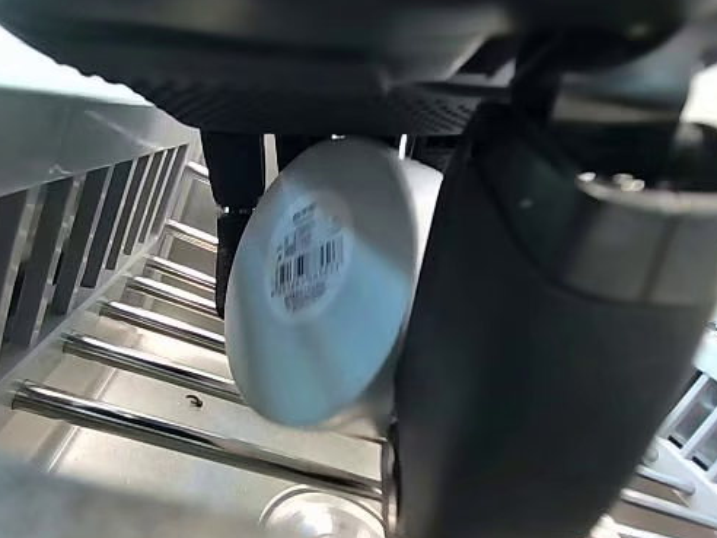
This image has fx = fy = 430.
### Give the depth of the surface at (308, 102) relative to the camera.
7.4 centimetres

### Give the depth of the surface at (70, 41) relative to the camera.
5.1 centimetres

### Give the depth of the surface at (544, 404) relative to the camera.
5.2 centimetres

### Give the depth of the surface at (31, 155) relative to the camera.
11.6 centimetres

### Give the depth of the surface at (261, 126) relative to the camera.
8.8 centimetres

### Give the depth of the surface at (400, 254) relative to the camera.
7.4 centimetres

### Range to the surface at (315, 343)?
8.2 centimetres

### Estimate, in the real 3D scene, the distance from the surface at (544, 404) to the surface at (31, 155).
13.8 centimetres

